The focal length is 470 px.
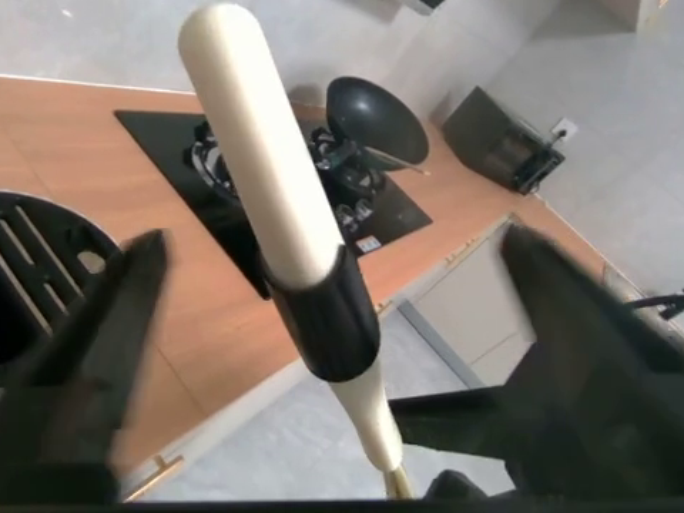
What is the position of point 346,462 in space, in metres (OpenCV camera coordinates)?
(0.015, 0.730, 1.629)

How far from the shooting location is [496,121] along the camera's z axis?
165.5 cm

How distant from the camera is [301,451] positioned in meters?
1.541

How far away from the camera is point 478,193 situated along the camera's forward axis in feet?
5.112

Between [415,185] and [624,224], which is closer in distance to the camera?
[415,185]

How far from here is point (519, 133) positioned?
5.345 feet

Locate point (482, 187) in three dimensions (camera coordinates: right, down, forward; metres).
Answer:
(0.478, -0.239, 1.635)

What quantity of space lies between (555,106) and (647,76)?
30.4 cm

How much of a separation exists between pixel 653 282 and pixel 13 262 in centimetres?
213.8

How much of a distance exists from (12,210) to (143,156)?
46.1cm

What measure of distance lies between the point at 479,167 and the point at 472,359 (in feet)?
2.970

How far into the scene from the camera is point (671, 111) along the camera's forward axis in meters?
1.736

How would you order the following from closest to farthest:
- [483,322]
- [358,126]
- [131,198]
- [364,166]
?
1. [131,198]
2. [364,166]
3. [358,126]
4. [483,322]

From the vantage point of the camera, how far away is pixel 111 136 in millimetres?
668

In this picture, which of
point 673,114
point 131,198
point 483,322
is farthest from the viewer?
point 483,322

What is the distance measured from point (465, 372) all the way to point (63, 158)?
6.403 feet

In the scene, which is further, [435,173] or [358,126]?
[435,173]

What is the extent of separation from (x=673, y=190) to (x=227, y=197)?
175.0cm

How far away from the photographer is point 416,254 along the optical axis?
98.6 centimetres

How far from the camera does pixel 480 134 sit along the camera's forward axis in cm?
169.3

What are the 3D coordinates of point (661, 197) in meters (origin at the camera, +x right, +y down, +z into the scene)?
(1.184, -0.220, 1.803)

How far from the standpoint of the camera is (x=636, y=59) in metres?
1.749

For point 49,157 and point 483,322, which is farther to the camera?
point 483,322
